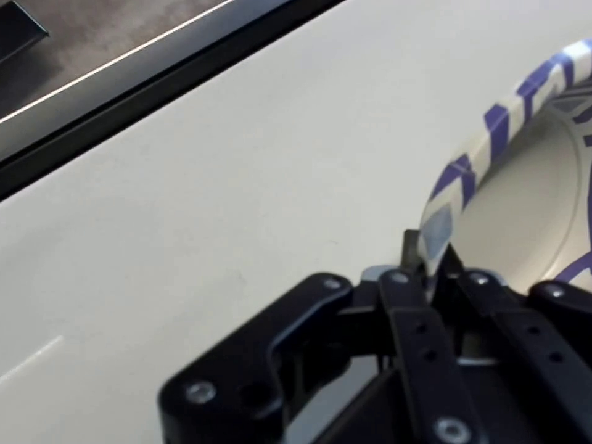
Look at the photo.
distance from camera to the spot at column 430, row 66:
30 cm
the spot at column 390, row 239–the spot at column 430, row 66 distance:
12 cm
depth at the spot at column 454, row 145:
31 cm
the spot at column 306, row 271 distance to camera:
28 cm
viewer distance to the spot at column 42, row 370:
23 cm
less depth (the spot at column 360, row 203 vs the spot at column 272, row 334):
The spot at column 272, row 334
